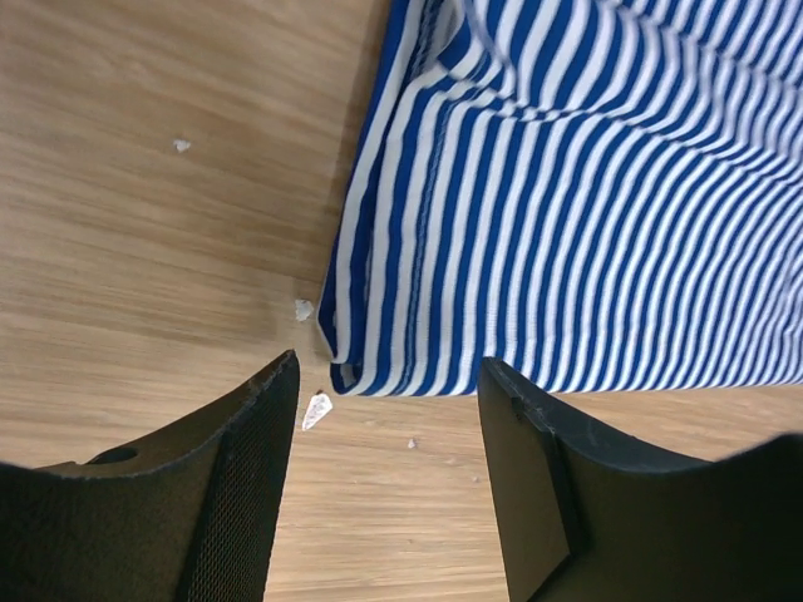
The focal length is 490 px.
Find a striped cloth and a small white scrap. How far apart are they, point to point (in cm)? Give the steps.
Striped cloth: pixel (575, 201), depth ~ 17.9 cm
Small white scrap: pixel (319, 406), depth ~ 17.8 cm
Offset in the image plane ~ 11.9 cm
Depth offset = 17.9 - 17.8 = 0.1 cm
Total distance = sqrt(offset in the image plane**2 + depth offset**2) = sqrt(11.9**2 + 0.1**2) = 11.9 cm
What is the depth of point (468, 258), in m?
0.171
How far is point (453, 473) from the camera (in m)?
0.220
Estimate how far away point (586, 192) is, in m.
0.179
